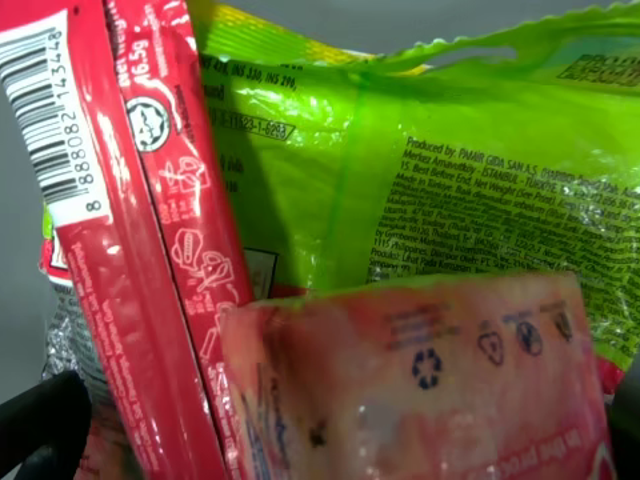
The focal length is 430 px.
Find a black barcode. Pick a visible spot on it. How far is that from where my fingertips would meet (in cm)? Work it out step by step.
Where the fingertips would meet: pixel (301, 394), depth ≈ 9.5 cm
Black barcode: pixel (19, 55), depth ≈ 7.6 cm
Forward = object depth − fingertip depth = 7.6 − 9.5 = -1.9 cm
Right of the fingertips ≈ -5.0 cm
Down from the fingertips ≈ -6.7 cm
Straight-line distance = √(forward² + right² + down²) = √((-1.9)² + (-5.0)² + (-6.7)²) = 8.6 cm
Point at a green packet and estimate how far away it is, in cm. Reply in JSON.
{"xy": [535, 159], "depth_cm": 9.2}
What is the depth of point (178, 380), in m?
0.076
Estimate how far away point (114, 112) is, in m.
0.075
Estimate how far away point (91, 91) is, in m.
0.075
